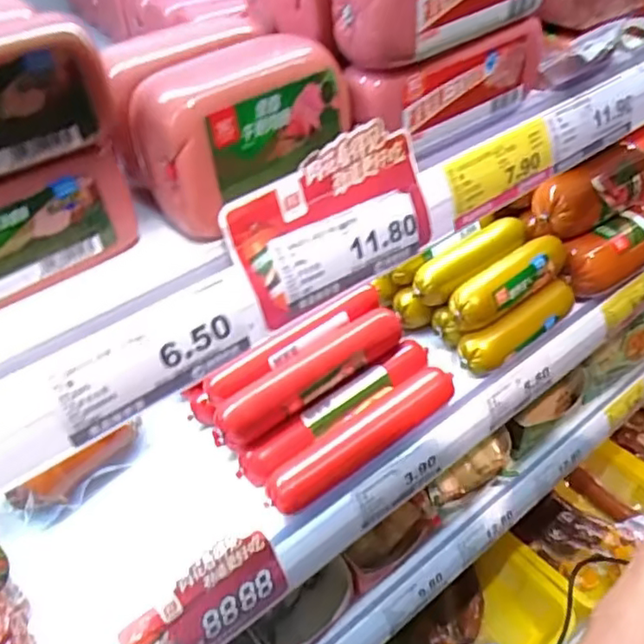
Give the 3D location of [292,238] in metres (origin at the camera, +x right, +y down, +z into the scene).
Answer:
(-0.015, -0.041, 0.304)

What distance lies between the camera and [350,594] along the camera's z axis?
25.81 inches

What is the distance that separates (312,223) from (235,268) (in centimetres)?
4.6

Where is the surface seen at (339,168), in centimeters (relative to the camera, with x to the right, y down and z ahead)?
(0.9, -7.7, 31.2)

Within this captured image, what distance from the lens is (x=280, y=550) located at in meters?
0.456

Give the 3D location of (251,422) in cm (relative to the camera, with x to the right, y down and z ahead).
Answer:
(-5.4, 7.8, 47.8)

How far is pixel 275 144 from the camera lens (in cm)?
29.4

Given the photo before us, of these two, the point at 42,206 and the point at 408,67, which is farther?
the point at 408,67

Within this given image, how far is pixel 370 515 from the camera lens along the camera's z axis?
1.631ft

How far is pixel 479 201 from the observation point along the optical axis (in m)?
0.371

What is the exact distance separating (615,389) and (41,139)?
0.825 metres

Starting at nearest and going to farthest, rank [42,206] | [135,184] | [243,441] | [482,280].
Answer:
[42,206], [135,184], [243,441], [482,280]

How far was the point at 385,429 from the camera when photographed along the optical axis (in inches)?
19.49

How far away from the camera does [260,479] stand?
19.00 inches

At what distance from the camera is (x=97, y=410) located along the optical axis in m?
0.265

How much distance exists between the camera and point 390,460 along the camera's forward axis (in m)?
0.499

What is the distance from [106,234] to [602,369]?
72.9 centimetres

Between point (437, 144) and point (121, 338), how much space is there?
20.3 centimetres

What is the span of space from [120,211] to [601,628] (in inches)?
14.27

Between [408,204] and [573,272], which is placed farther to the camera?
[573,272]

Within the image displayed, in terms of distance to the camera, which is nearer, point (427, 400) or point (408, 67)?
point (408, 67)

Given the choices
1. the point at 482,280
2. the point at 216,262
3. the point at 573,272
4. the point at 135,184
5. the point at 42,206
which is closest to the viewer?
the point at 42,206

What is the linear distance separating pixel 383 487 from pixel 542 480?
387mm
